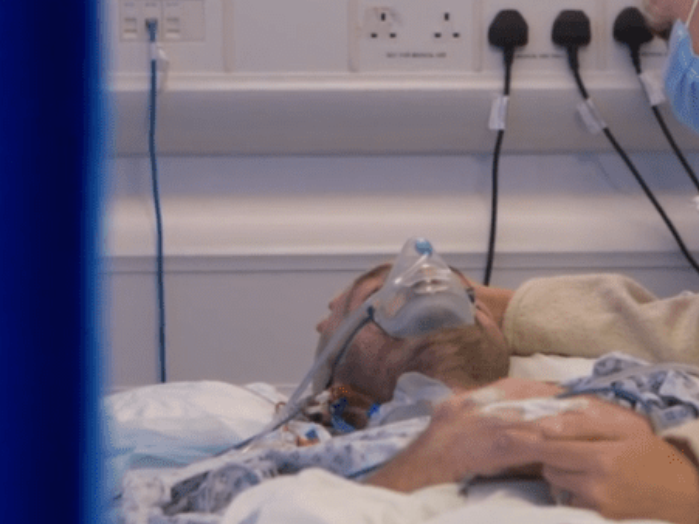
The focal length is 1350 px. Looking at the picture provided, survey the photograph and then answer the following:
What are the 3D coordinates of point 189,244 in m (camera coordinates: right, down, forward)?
(-0.33, -0.04, 2.84)

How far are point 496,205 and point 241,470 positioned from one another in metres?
1.42

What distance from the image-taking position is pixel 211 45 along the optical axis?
9.32ft

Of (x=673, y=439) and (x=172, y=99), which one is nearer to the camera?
(x=673, y=439)

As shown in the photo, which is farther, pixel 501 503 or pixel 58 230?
pixel 501 503

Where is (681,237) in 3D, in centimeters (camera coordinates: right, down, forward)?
(70, -5, 280)

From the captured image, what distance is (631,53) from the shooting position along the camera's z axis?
9.16 ft

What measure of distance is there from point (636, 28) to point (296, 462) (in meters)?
1.55

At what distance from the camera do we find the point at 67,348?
334 mm

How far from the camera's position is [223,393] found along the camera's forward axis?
7.07 feet

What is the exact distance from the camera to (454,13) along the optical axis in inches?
111

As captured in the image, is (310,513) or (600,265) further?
(600,265)

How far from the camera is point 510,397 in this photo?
1470 mm

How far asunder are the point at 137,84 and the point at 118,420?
101 centimetres

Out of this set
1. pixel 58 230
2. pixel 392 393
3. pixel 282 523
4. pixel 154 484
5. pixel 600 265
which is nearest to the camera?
pixel 58 230

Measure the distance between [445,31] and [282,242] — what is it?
558 mm

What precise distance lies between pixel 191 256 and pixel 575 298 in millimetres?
1005

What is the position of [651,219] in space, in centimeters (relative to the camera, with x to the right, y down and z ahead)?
(64, -9, 283)

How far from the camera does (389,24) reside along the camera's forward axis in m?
2.82

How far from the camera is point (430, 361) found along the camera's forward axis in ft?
6.46

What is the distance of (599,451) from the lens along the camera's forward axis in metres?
1.15

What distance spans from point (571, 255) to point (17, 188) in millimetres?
2529

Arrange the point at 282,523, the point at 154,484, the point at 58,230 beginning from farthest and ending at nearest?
the point at 154,484, the point at 282,523, the point at 58,230
